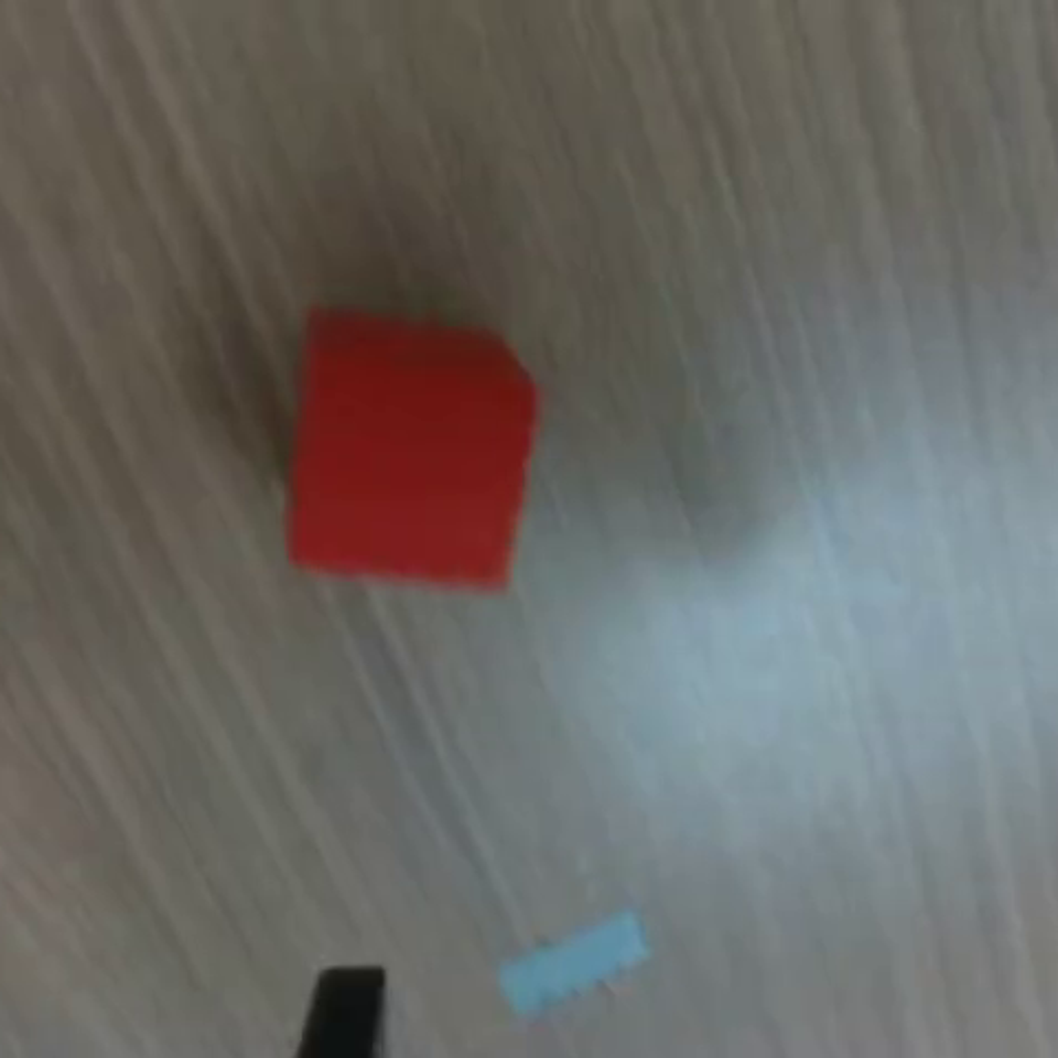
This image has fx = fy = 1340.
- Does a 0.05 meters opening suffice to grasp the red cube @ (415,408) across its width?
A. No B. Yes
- B
